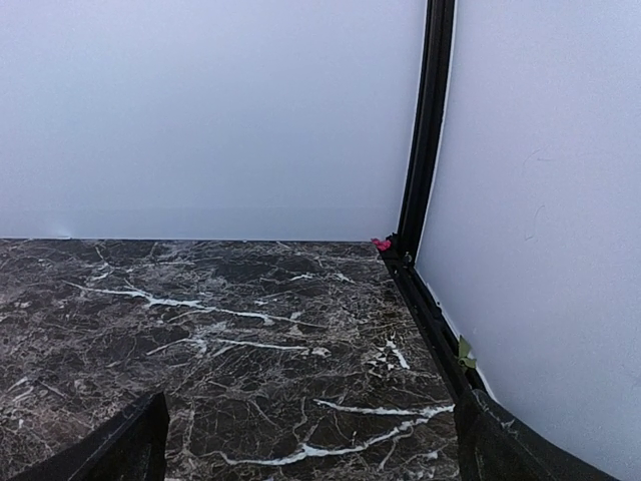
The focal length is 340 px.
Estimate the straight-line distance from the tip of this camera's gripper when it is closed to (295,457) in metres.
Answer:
0.15

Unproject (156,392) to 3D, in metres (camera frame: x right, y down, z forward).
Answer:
(-0.125, 0.123, 0.242)

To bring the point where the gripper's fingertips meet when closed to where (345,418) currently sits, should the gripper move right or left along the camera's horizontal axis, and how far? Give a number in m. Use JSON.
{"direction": "right", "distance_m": 0.026}

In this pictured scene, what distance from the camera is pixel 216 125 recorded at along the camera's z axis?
0.44 metres

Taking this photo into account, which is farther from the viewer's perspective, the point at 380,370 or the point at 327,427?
the point at 380,370

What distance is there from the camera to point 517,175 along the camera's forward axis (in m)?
0.29

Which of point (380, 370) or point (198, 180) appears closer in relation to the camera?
point (380, 370)

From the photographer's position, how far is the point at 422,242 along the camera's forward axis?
520mm

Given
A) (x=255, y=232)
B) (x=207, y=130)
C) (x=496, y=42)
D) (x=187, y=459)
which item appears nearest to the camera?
(x=187, y=459)

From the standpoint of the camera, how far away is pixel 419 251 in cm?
52.8

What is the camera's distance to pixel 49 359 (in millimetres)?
247

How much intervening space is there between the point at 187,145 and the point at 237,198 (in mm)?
107

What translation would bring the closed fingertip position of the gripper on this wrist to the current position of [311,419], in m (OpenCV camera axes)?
(0.001, 0.083, 0.143)

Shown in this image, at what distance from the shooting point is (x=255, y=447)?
211 millimetres

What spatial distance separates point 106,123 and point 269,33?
26.4 centimetres

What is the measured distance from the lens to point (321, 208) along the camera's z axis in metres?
0.51

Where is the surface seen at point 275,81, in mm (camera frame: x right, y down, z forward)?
(-47, -213, 424)

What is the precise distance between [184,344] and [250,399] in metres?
0.09

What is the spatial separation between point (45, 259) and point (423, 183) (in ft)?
1.86

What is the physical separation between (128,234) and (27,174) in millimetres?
216

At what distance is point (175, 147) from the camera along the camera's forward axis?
448 mm

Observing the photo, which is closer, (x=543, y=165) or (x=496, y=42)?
(x=543, y=165)

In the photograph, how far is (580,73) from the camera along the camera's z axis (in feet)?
0.62

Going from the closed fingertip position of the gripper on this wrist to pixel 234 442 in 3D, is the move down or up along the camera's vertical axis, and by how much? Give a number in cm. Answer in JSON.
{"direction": "down", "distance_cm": 9.1}

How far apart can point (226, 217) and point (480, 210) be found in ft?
1.15

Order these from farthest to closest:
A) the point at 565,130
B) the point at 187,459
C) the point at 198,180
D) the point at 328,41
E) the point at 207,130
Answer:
1. the point at 198,180
2. the point at 207,130
3. the point at 328,41
4. the point at 565,130
5. the point at 187,459

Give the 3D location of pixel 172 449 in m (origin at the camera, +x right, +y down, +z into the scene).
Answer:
(-0.098, 0.147, 0.199)
